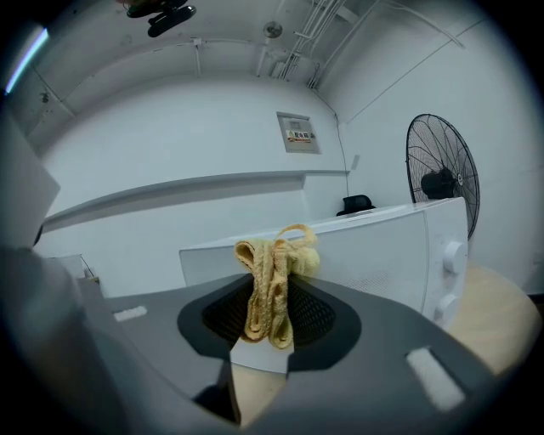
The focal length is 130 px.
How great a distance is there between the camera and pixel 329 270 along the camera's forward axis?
0.123 metres

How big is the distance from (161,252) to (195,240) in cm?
33.6

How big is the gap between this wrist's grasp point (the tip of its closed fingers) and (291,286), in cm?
3.1

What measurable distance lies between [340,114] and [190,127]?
183.3cm

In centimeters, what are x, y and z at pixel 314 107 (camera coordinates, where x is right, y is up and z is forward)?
(57.4, 144.5, 142.5)

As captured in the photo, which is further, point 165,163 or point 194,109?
point 194,109

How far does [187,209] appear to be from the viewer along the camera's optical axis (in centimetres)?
101.0

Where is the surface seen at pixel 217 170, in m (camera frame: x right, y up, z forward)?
(-0.450, 0.346, 0.975)

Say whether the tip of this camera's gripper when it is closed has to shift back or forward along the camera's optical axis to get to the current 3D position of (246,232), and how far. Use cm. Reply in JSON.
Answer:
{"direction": "forward", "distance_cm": 102.0}

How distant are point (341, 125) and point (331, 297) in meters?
2.023

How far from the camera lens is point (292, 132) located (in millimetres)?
1286

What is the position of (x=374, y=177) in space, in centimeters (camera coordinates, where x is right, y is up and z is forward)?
(114.6, 38.9, 119.1)

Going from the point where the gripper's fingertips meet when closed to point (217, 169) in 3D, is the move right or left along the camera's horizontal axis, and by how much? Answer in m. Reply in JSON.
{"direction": "left", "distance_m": 0.444}

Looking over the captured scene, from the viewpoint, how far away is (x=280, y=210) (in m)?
1.245

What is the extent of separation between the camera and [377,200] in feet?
3.943

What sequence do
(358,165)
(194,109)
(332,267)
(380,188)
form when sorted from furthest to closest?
(358,165), (380,188), (194,109), (332,267)

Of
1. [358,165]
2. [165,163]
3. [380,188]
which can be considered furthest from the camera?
[358,165]

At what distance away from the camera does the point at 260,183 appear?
1224mm

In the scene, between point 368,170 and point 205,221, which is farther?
point 368,170

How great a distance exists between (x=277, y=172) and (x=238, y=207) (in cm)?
48.4

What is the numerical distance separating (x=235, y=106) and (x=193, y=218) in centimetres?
121.7

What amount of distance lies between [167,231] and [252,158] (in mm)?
986

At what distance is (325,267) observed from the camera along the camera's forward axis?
0.407 ft

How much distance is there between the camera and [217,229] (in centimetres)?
106.0

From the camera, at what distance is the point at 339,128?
1430mm

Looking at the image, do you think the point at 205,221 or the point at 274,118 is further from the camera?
the point at 274,118

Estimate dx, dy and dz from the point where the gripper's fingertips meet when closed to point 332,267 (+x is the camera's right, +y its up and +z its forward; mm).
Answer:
(71, -5, 15)
